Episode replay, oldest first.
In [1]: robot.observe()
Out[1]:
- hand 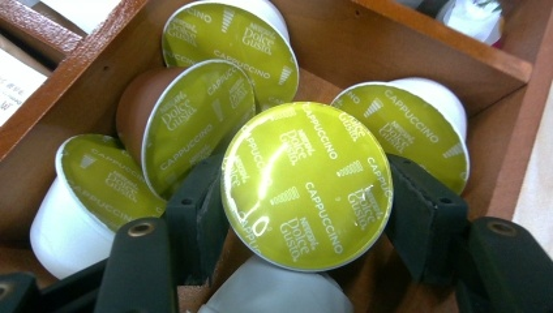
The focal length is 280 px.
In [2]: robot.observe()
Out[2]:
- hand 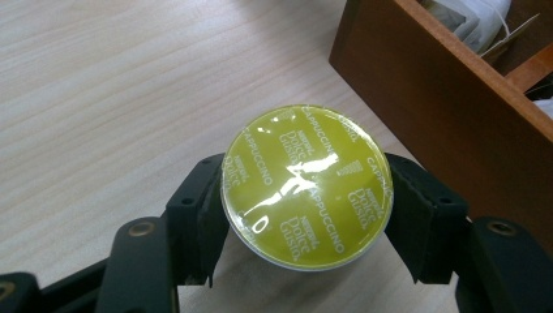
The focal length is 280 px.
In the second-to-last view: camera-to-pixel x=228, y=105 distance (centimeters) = 10
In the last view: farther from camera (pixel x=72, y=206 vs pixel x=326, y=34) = pixel x=326, y=34
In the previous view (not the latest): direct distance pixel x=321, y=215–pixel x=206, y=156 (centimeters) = 4
